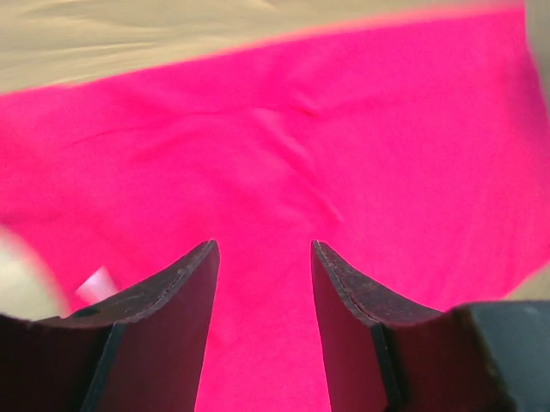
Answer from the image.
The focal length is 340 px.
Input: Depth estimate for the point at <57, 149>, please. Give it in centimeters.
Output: The point at <57, 149> sits about 23.7 centimeters away.
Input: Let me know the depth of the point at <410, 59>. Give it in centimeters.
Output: The depth is 38.6 centimeters.
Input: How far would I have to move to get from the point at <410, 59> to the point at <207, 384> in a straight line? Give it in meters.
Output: Somewhere around 0.397 meters.
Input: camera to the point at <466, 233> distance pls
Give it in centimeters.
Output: 40.9 centimeters from the camera.
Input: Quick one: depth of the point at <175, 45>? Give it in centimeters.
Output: I'd say 28.3 centimeters.
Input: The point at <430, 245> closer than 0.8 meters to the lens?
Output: Yep
